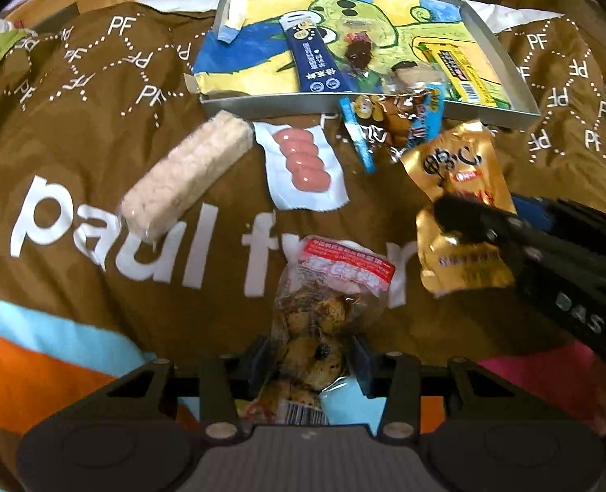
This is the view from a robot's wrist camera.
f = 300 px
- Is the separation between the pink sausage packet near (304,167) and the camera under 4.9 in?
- No
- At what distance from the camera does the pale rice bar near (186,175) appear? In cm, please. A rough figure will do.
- Close to 20 cm.
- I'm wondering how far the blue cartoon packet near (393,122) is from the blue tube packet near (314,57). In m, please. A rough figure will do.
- My estimate is 0.11 m.
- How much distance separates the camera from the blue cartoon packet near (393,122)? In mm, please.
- Somewhere near 233 mm.
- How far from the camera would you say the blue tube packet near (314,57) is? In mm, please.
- About 264 mm from the camera.
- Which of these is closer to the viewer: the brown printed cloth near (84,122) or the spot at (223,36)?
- That's the brown printed cloth near (84,122).
